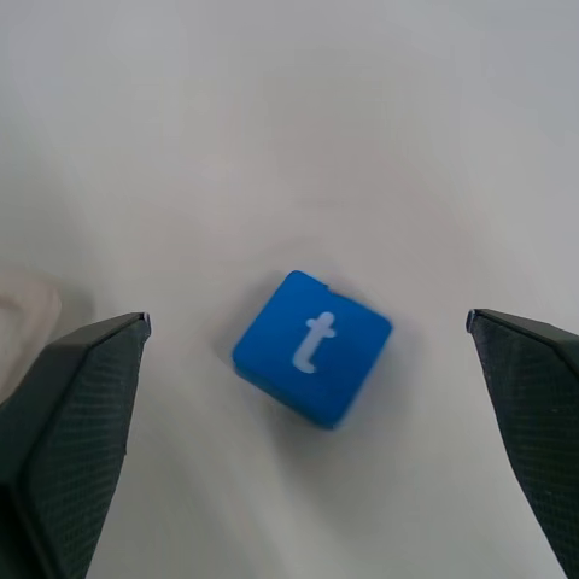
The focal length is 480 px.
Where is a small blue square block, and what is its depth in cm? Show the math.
Location: (311, 346)
Edge pixels: (258, 315), (364, 379)
Span in pixels = √((364 − 258)² + (379 − 315)²) = 124 px
Actual span ≈ 3.2 cm
Distance from the camera = focal length × actual span / span in pixels = 480 × 3.2 / 124 = 12.4 cm
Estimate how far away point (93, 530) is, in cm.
7.4
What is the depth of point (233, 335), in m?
0.14
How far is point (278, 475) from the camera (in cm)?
12.4
